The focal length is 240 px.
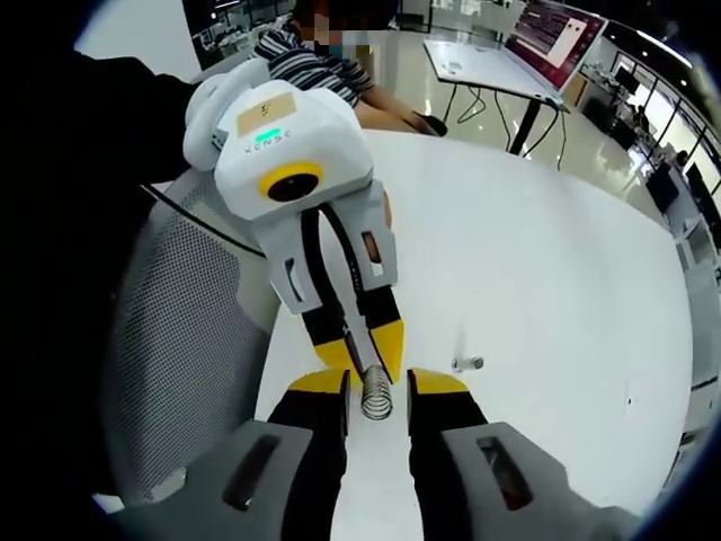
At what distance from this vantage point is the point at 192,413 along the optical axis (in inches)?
6.57

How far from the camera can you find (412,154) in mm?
382

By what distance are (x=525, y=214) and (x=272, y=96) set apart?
383 millimetres

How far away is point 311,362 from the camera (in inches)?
9.50

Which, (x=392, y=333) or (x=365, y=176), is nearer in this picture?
(x=365, y=176)

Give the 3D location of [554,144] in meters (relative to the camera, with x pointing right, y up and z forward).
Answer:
(1.760, 1.174, 1.526)

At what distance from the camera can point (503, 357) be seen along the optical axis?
23.2cm

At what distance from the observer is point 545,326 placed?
0.243 m

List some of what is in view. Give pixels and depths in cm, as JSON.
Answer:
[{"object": "bare pin", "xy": [469, 363], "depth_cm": 19.5}]

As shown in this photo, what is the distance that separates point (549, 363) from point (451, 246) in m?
0.207

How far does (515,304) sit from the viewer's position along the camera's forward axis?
259 mm

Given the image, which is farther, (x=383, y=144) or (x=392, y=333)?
(x=383, y=144)

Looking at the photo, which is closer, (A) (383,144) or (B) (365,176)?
(B) (365,176)

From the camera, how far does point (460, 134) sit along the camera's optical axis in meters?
1.469

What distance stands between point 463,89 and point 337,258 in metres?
2.582

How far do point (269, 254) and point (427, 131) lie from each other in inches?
30.58

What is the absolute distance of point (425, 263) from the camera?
290 mm

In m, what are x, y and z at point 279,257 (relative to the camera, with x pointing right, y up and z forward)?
(-0.053, 0.006, 0.135)
